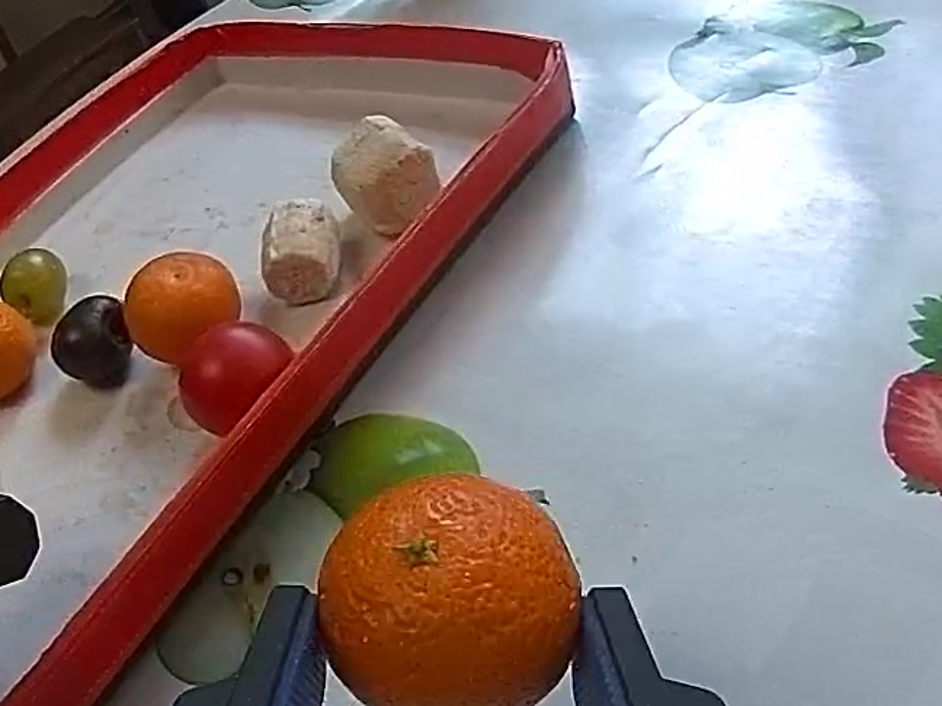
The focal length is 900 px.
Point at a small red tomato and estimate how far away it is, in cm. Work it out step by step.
Location: (228, 368)
Opposite edges: (188, 413), (264, 327)
Size in the image = √((264 - 188)² + (413 - 327)²) = 115 px
Real size ≈ 3.0 cm
Distance = focal length · real size / size in the image = 900 · 3.0 / 115 = 23.5 cm
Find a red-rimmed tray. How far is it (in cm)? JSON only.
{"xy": [220, 125], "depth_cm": 37.7}
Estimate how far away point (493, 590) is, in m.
0.107
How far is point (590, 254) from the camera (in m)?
0.262
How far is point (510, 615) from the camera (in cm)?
10.6
